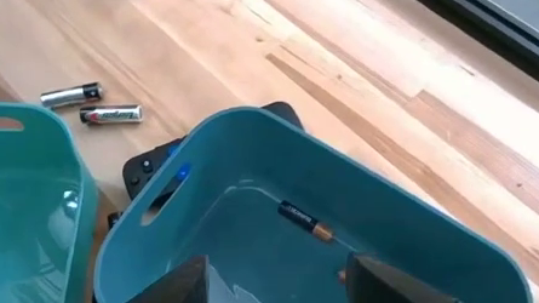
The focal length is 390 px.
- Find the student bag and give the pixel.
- No student bag visible
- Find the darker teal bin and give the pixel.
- (216,165)
